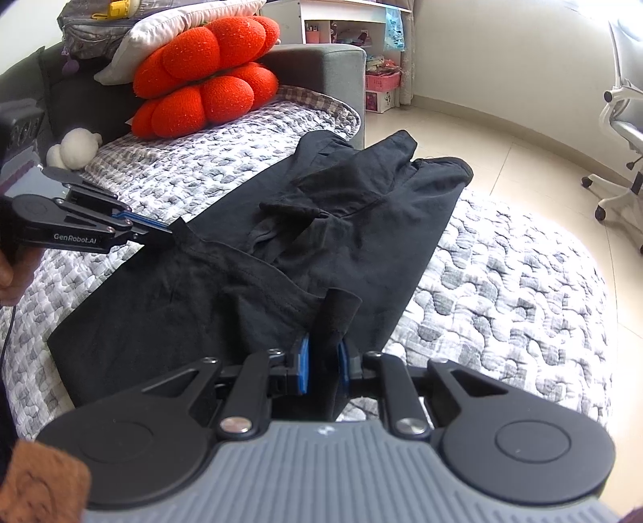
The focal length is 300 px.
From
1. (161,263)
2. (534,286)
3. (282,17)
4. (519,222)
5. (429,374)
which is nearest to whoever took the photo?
(429,374)

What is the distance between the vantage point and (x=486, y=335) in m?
0.184

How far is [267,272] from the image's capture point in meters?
0.224

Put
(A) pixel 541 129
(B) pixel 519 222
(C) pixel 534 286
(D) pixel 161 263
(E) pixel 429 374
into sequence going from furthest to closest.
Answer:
(A) pixel 541 129, (B) pixel 519 222, (D) pixel 161 263, (C) pixel 534 286, (E) pixel 429 374

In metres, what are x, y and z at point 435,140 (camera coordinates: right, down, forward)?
(0.613, -0.693, 1.456)

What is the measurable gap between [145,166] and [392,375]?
0.545 m

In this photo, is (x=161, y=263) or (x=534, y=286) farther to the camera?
(x=161, y=263)

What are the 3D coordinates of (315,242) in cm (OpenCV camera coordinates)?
(-0.6, -1.9, 23.6)

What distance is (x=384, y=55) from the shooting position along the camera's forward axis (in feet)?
5.244

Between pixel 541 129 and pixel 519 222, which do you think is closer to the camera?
pixel 519 222

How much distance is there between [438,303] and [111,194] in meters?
0.295

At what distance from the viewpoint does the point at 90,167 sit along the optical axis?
524mm

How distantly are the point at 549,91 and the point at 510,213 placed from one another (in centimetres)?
185.0

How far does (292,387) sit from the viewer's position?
0.091 m

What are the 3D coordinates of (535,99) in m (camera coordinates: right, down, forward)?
(1.368, -1.074, 1.328)

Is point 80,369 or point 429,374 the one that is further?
point 80,369

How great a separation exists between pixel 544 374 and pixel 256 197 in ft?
1.027

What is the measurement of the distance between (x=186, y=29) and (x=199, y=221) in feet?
1.890

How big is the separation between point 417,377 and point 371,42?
2143 millimetres

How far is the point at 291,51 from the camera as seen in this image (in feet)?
1.983

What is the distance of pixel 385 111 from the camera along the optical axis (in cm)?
180.8

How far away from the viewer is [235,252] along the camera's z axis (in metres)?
0.237

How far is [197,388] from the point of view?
6.9 cm
